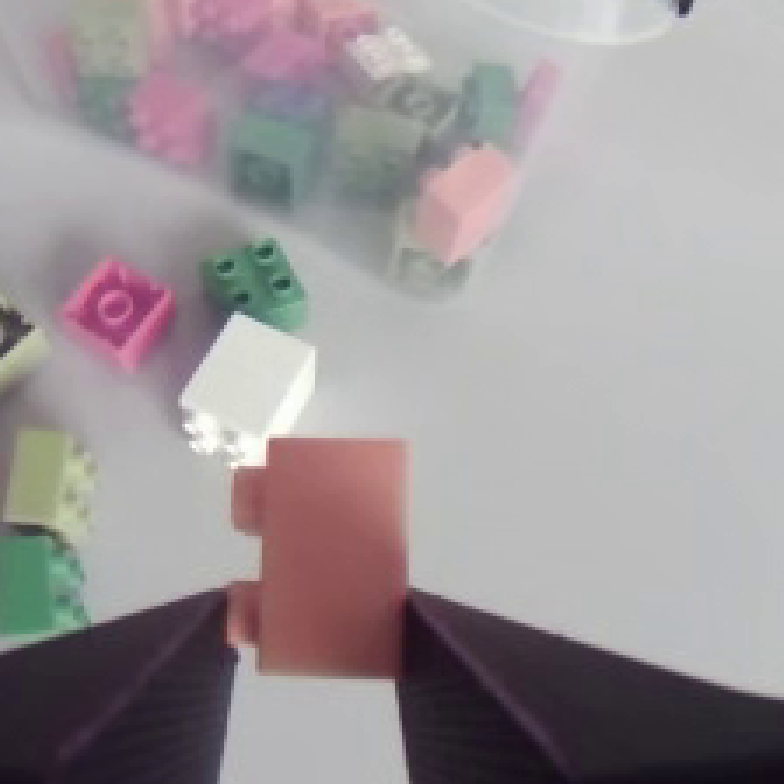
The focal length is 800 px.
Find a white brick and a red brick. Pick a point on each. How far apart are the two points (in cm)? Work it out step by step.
White brick: at (250, 379), depth ≈ 26.3 cm
Red brick: at (341, 526), depth ≈ 10.3 cm
Difference in the image plane ≈ 3.5 cm
Depth difference = 26.3 − 10.3 = 16.0 cm
Total distance = √(difference in the image plane² + depth difference²) = √(3.5² + 16.0²) = 16.4 cm
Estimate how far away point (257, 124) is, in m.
0.27
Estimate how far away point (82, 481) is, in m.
0.26
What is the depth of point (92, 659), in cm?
6.6
